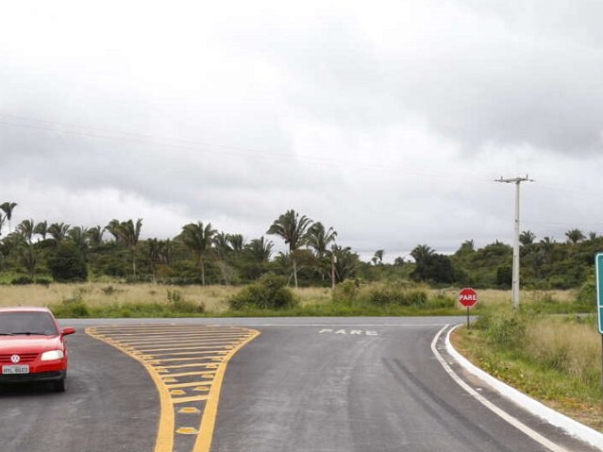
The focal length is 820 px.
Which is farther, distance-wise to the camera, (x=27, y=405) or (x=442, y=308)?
(x=442, y=308)

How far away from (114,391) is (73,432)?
3.73m

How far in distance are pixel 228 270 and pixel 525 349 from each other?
57372 millimetres

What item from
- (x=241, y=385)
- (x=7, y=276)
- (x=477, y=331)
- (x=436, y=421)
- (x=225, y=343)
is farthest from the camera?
(x=7, y=276)

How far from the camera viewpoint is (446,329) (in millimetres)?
32317

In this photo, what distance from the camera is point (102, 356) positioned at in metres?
19.4

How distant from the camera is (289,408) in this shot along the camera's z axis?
11.4m

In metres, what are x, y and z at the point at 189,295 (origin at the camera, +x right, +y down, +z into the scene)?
(-6.57, 4.17, 48.74)

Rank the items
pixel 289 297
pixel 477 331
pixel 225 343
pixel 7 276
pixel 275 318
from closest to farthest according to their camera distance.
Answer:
pixel 225 343 → pixel 477 331 → pixel 275 318 → pixel 289 297 → pixel 7 276

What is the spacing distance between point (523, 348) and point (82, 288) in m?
39.7

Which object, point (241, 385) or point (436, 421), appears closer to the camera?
point (436, 421)

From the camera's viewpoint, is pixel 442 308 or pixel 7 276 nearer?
pixel 442 308

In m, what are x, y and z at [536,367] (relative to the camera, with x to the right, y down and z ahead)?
(5.19, 3.12, 17.66)

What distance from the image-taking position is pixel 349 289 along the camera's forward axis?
178 ft

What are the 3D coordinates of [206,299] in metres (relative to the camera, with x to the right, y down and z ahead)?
(-5.49, 4.32, 47.96)

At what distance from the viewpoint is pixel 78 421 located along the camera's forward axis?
10418mm

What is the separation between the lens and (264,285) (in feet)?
154

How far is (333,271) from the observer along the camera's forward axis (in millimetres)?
67907

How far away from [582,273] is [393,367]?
60.7m

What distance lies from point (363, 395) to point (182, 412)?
3292 mm

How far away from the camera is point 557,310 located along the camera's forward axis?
150ft

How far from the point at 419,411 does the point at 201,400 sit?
3.21 meters

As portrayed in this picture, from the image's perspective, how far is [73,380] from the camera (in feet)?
48.9
